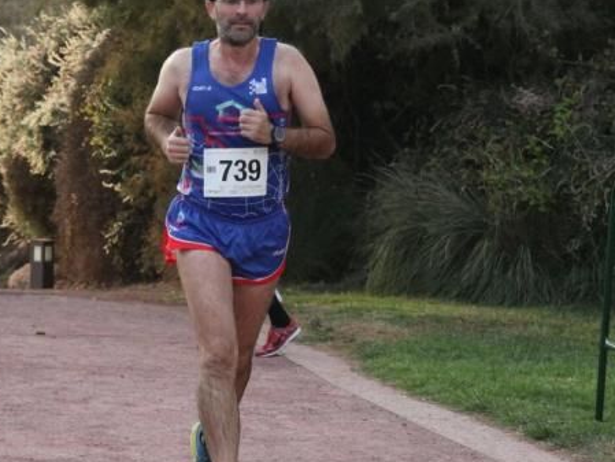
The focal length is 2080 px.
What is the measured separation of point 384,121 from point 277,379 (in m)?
8.71

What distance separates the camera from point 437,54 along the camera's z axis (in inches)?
771

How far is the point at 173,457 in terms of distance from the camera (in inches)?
342

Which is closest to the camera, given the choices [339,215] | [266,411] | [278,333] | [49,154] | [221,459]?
[221,459]

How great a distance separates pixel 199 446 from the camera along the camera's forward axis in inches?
292

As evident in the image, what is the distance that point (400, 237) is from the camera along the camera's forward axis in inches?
710

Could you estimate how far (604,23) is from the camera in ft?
61.6

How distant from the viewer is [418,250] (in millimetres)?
17934

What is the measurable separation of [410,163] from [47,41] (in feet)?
26.3

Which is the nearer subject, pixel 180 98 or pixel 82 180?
pixel 180 98

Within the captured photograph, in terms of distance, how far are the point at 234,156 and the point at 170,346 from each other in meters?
6.53

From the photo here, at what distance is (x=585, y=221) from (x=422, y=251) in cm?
163

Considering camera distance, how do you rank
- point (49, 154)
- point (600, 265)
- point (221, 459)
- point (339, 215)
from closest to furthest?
point (221, 459)
point (600, 265)
point (339, 215)
point (49, 154)

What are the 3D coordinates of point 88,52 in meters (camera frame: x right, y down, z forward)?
(-2.48, -2.02, 23.48)

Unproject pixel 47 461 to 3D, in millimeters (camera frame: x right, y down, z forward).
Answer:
(-1047, 926, 8378)

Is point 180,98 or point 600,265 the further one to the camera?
point 600,265

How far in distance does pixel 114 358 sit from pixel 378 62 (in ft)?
27.4

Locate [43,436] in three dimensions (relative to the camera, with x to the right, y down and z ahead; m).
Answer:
(-1.15, 0.90, 9.08)

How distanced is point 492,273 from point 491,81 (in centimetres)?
281

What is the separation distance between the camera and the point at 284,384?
11.7 m

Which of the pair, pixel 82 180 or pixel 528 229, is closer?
pixel 528 229

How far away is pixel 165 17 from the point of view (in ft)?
62.7

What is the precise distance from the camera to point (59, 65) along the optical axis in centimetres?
2512
